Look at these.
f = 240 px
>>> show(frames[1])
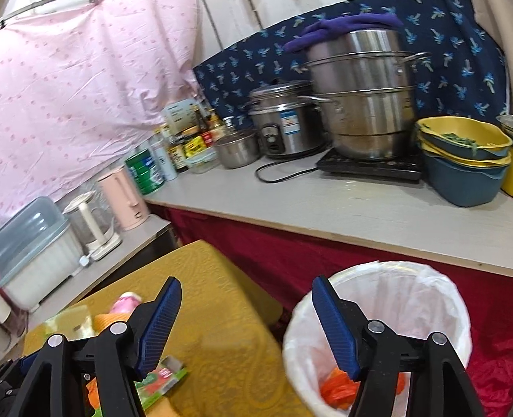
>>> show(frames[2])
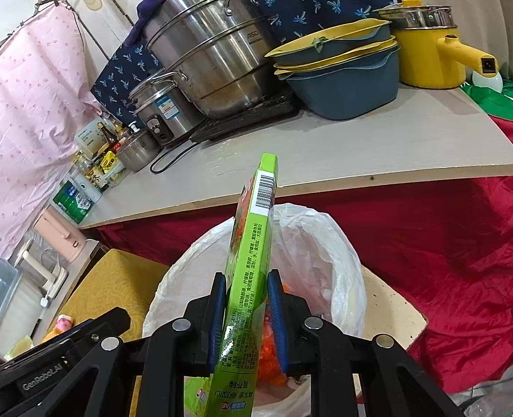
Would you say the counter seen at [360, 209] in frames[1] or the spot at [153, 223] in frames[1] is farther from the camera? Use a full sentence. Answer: Of the counter seen at [360, 209] in frames[1] and the spot at [153, 223] in frames[1], the one farther from the camera is the spot at [153, 223] in frames[1].
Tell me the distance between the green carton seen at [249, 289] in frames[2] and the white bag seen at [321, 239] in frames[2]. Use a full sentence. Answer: Taking depth into account, the green carton seen at [249, 289] in frames[2] and the white bag seen at [321, 239] in frames[2] are 4.9 in apart.
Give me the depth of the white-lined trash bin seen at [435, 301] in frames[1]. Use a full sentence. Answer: The range from the camera to the white-lined trash bin seen at [435, 301] in frames[1] is 9.9 in.
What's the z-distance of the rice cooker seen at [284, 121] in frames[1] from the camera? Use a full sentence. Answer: In camera coordinates, the rice cooker seen at [284, 121] in frames[1] has a depth of 28.5 in.
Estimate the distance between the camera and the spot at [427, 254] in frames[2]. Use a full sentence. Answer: The spot at [427, 254] in frames[2] is at a depth of 16.2 in.
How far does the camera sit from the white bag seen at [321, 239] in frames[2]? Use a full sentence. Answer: From where the picture was taken, the white bag seen at [321, 239] in frames[2] is about 8.3 in away.
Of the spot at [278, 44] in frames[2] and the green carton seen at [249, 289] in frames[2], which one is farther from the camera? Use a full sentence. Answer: As for the green carton seen at [249, 289] in frames[2] and the spot at [278, 44] in frames[2], the farther away is the spot at [278, 44] in frames[2].
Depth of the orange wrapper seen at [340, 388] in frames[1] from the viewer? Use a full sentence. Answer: The orange wrapper seen at [340, 388] in frames[1] sits 8.6 in from the camera.
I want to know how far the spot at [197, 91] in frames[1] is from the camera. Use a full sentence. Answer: Looking through the camera, the spot at [197, 91] in frames[1] is about 48.2 in away.
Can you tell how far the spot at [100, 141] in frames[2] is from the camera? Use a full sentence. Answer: The spot at [100, 141] in frames[2] lies at roughly 41.5 in from the camera.
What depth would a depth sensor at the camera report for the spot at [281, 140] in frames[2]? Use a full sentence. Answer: The z-distance from the camera to the spot at [281, 140] in frames[2] is 15.7 in.
